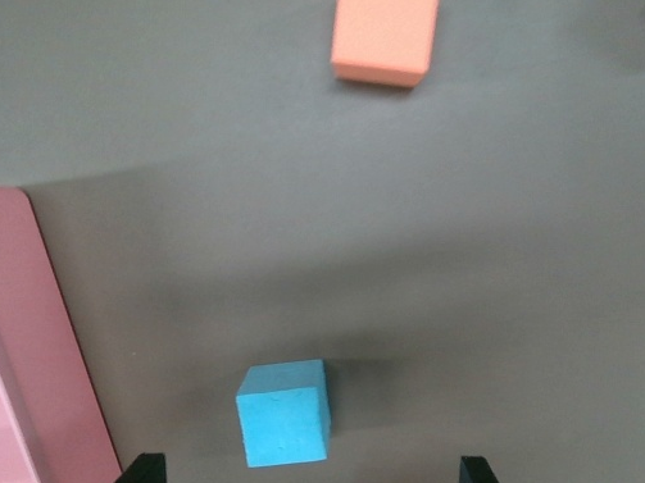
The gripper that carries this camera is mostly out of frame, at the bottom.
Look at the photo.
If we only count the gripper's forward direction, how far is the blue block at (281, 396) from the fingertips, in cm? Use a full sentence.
Projected onto the approach axis, the distance from the fingertips to the blue block at (281, 396) comes to 19 centimeters.
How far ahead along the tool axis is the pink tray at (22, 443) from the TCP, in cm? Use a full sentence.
Measured along the approach axis, the fingertips are short of the pink tray at (22, 443) by 15 centimeters.
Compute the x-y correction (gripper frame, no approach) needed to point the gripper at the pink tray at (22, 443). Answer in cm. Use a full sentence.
The alignment correction needed for the pink tray at (22, 443) in the end effector's frame is 20 centimeters left and 6 centimeters down.
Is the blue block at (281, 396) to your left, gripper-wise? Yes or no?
yes
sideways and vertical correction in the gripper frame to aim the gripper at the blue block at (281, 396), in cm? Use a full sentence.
To line the gripper up with the blue block at (281, 396) in its own frame, it should move 4 centimeters left and 4 centimeters down.
